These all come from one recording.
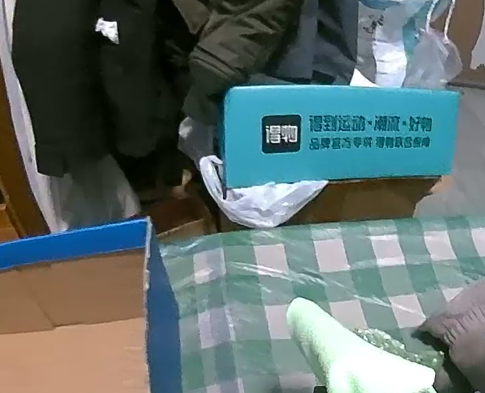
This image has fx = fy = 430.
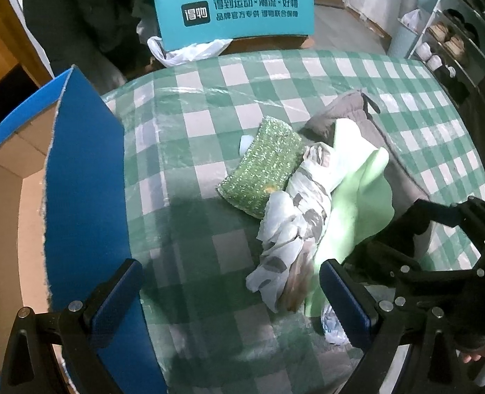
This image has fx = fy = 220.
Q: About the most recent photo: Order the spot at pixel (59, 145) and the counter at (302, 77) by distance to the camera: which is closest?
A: the spot at pixel (59, 145)
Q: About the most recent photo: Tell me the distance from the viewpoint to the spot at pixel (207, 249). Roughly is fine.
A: 0.18 m
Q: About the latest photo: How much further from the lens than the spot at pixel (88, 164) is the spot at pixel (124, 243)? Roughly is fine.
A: 0.04 m
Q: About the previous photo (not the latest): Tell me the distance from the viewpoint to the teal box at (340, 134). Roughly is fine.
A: 0.57 m
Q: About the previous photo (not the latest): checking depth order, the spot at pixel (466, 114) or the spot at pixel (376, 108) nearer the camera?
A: the spot at pixel (376, 108)
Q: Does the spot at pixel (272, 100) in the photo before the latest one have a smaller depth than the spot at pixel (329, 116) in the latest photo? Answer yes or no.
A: no
